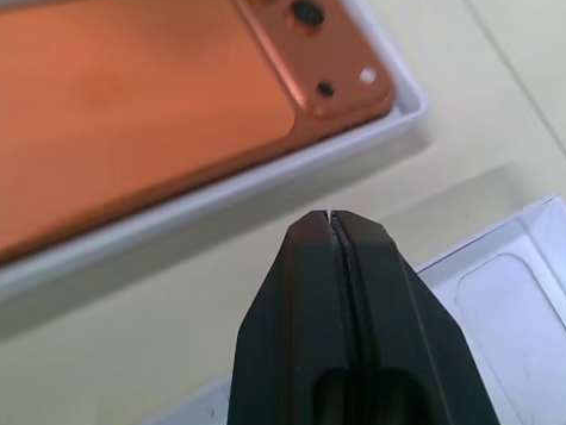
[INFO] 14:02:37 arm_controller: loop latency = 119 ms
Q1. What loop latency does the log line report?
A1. The log line reports a loop latency of 119 ms.

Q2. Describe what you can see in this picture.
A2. A dark gripper with its two fingers closed together points up from the bottom of the photo, over a pale surface. At the upper left is an orange object that looks like the back of a phone, sitting in a white tray. Part of another white tray is visible at the lower right.

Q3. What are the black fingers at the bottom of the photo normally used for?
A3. Gripping and picking things up.

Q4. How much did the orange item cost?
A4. Can't tell from the photo.

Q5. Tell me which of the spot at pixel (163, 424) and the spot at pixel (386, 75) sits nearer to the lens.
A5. spot at pixel (163, 424)

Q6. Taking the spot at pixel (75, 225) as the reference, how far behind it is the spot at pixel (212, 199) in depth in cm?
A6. 2

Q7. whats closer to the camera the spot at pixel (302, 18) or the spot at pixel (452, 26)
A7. spot at pixel (302, 18)

